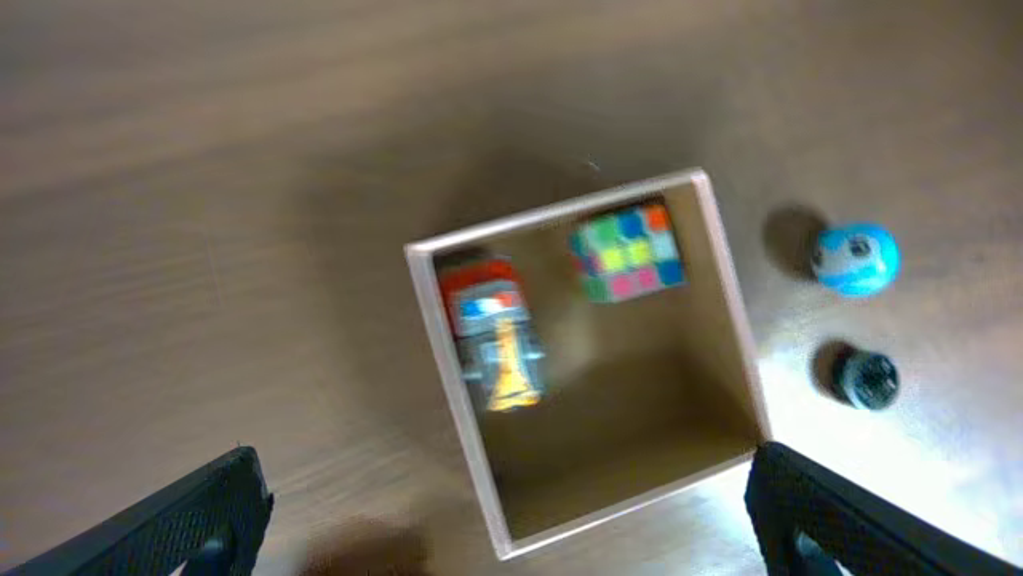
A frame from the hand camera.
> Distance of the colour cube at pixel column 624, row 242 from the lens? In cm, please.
about 35.9 cm
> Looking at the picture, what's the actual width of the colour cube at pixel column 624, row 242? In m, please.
about 0.071 m
